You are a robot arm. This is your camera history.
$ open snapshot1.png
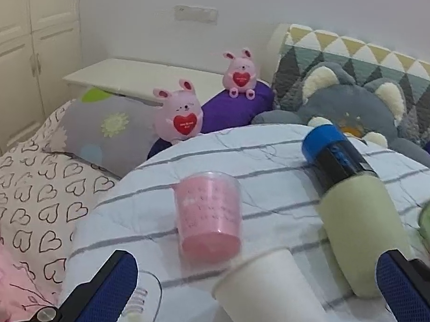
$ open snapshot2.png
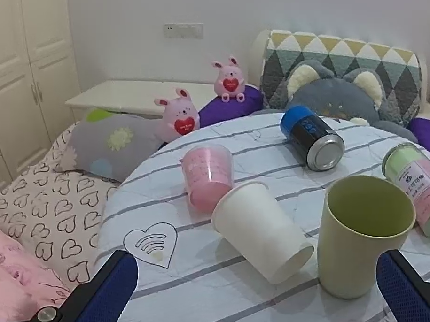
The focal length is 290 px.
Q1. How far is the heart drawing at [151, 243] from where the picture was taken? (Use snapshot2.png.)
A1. 12.0 in.

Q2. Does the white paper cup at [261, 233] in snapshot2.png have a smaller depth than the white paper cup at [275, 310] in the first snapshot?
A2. No.

